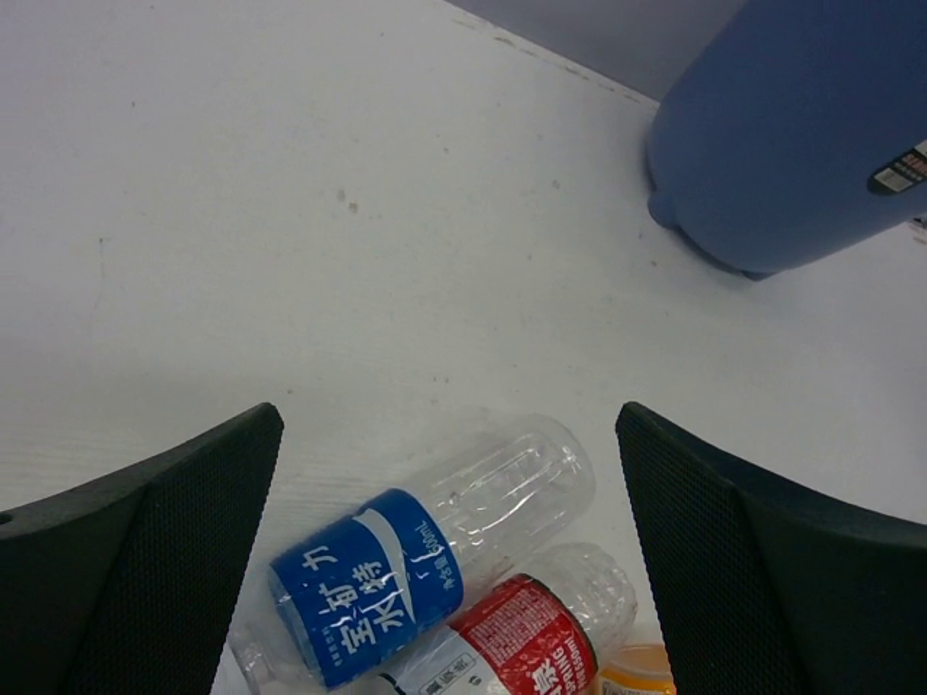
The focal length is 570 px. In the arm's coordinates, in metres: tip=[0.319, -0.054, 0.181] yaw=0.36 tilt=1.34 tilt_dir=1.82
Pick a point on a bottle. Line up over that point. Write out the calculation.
Bottle: pixel (391, 571)
Going straight down, the gripper lands at: (330, 525)
Offset right in the picture ≈ 0.024 m
Offset up in the picture ≈ -0.020 m
Picture right, in the arm's axes = (cos(yaw), sin(yaw)) = (cos(0.36), sin(0.36)) = (0.936, 0.352)
Picture up, in the arm's axes = (-sin(yaw), cos(yaw)) = (-0.352, 0.936)
Move = offset right · picture right + offset up · picture up = 0.024 · (0.936, 0.352) + (-0.020) · (-0.352, 0.936) = (0.030, -0.010) m
Target = tip + move = (0.319, -0.054) + (0.030, -0.010) = (0.349, -0.064) m
Length of the move = √(0.030² + (-0.010)²) = 0.032 m
Lined up to begin with (within 0.02 m)? 0.032 ≥ 0.02, so no
